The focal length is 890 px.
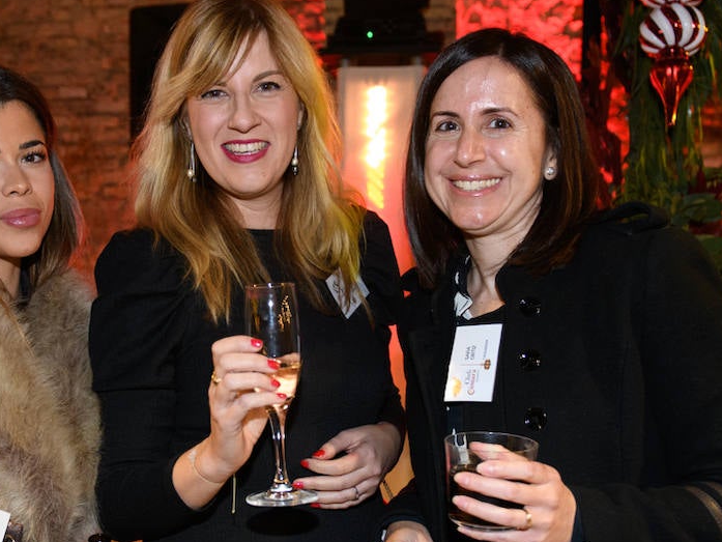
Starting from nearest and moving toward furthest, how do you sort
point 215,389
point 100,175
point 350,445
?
1. point 215,389
2. point 350,445
3. point 100,175

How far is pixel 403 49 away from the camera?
4798 millimetres

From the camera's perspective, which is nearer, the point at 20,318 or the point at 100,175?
the point at 20,318

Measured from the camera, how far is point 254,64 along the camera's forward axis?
5.91ft

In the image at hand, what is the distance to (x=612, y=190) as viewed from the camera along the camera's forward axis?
3.49 metres

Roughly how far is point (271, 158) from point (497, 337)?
1.97 feet

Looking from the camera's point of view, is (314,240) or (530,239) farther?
(314,240)

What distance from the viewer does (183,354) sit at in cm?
169

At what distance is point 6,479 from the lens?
152 centimetres

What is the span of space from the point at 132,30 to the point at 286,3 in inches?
43.4

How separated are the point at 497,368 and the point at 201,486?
54 centimetres

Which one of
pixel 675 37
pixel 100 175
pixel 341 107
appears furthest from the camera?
pixel 100 175

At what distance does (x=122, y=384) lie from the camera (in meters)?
1.61

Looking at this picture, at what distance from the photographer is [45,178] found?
179cm

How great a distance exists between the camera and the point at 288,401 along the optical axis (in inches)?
54.8

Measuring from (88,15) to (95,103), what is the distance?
1.90 feet

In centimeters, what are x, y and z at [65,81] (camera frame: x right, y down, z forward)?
(-197, -126, 585)

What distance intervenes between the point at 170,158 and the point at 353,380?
2.00 ft

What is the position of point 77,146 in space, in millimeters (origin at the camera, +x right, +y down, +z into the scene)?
(-1901, -834, 5859)

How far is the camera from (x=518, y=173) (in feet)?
5.19

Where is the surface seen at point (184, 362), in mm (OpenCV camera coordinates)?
(-339, 175, 1685)

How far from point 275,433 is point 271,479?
270 mm

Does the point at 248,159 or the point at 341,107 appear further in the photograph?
the point at 341,107
